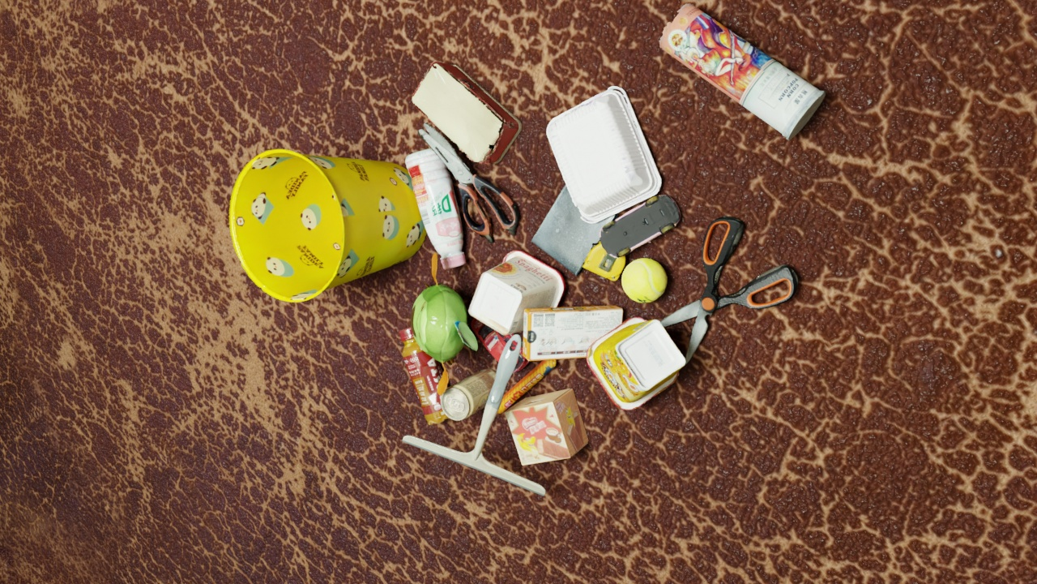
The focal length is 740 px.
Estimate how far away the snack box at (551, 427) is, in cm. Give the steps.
Edges: (512, 438), (581, 417)
Real size parallel to the image plane ~ 11.7 cm
Size in pixels = sqrt((581 - 512)**2 + (438 - 417)**2) = 72 px
Depth = focal length * real size / size in pixels = 740 * 11.7 / 72 = 120.2 cm
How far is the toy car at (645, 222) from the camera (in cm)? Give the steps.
Edges: (603, 247), (677, 204)
Real size parallel to the image plane ~ 12.4 cm
Size in pixels = sqrt((677 - 603)**2 + (247 - 204)**2) = 86 px
Depth = focal length * real size / size in pixels = 740 * 12.4 / 86 = 106.7 cm
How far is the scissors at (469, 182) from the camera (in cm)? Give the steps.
Edges: (418, 133), (518, 225)
Real size parallel to the image plane ~ 21.8 cm
Size in pixels = sqrt((518 - 418)**2 + (225 - 133)**2) = 136 px
Depth = focal length * real size / size in pixels = 740 * 21.8 / 136 = 118.6 cm
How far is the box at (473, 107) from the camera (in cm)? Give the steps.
Edges: (424, 76), (507, 150)
Real size parallel to the image plane ~ 17.6 cm
Size in pixels = sqrt((507 - 424)**2 + (150 - 76)**2) = 111 px
Depth = focal length * real size / size in pixels = 740 * 17.6 / 111 = 117.3 cm
